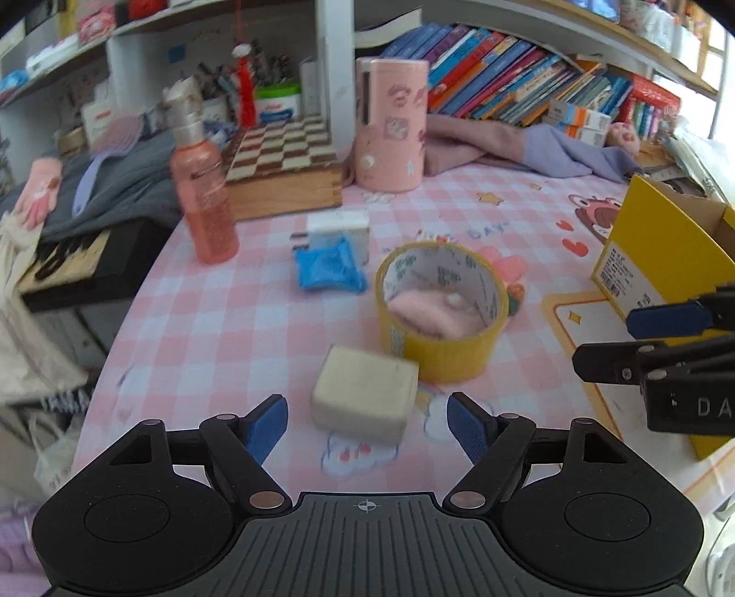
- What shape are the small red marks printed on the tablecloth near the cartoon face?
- Hearts
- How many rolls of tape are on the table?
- One
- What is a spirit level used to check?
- It is used to check whether a surface is level or upright.
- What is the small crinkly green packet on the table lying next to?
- The packet is blue; it's by a small white block.
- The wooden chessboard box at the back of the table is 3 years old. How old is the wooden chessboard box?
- The wooden chessboard box is 3 years old.
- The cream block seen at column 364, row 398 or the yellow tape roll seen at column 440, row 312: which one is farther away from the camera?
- the yellow tape roll
